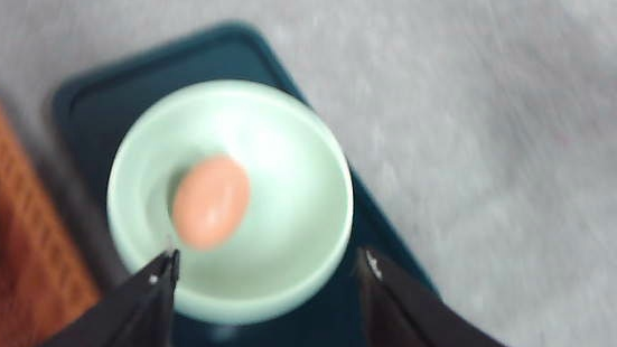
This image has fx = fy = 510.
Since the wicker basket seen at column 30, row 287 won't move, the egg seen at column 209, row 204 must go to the left in the image to meet it.
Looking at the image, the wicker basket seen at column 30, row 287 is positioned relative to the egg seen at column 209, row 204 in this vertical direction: down.
